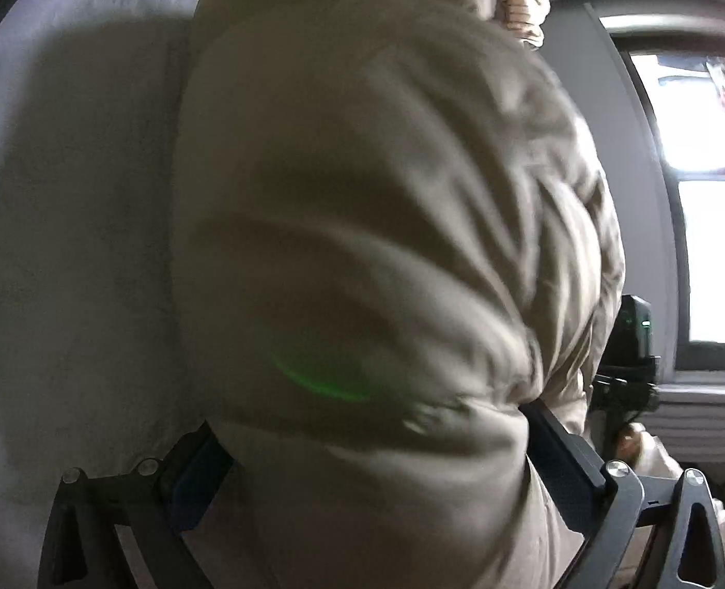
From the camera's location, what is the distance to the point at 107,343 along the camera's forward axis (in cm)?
10.2

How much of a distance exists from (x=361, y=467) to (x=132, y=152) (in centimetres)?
16.0

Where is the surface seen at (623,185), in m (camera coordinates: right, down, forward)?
(0.841, -0.371, 0.734)

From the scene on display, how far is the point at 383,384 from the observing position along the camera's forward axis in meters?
0.071

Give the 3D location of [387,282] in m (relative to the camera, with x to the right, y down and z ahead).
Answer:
(0.005, -0.003, 0.069)

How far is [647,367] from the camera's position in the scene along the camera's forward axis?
7.13 inches

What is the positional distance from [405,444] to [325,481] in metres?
0.025

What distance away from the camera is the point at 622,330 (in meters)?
0.199

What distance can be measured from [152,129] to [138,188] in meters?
0.032

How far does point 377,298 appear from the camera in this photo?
0.069m

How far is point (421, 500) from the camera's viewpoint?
71 mm

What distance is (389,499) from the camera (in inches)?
2.79

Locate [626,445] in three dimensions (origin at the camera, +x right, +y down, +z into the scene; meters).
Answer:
(0.221, 0.125, 0.176)

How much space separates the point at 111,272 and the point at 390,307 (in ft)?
0.396

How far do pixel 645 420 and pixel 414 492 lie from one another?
254mm

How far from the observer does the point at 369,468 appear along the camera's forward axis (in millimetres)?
73

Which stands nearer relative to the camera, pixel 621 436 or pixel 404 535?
pixel 404 535

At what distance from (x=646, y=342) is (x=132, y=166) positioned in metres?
0.366

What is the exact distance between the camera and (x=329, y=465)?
0.076 metres
